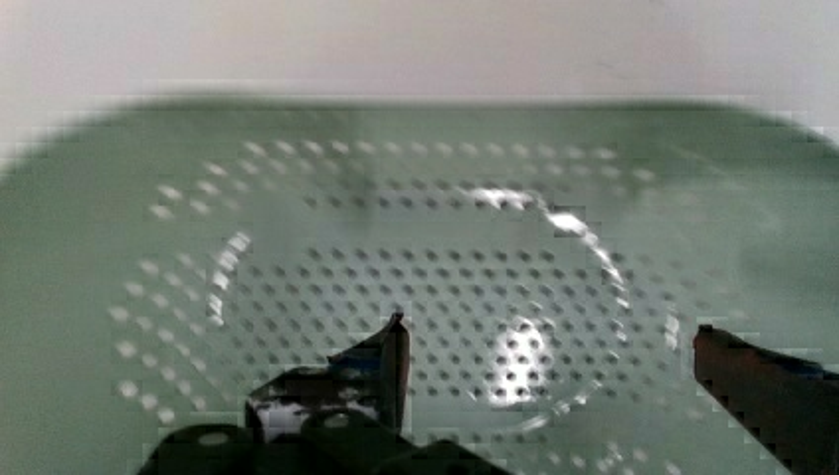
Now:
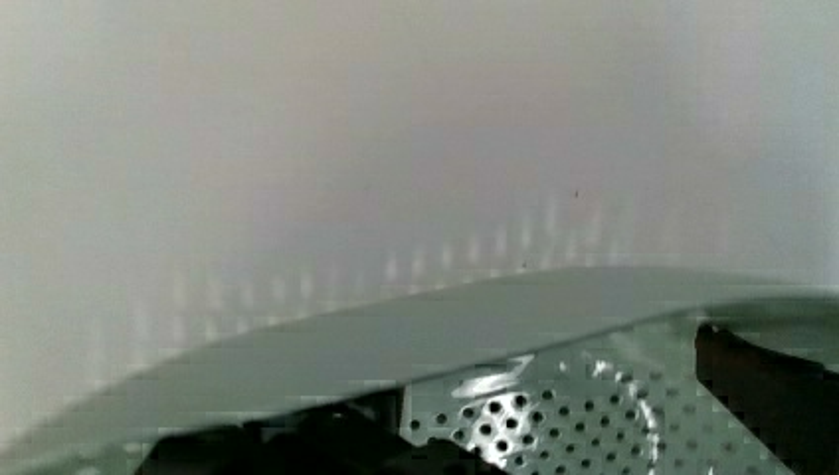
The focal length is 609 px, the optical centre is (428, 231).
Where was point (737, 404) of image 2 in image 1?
on the gripper
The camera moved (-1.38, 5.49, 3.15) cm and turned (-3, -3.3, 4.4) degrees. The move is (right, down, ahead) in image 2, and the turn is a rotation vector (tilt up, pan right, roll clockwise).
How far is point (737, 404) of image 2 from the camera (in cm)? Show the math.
In image 1: it moves with the camera, so can't triangulate
Estimated depth ≈ 14.7 cm
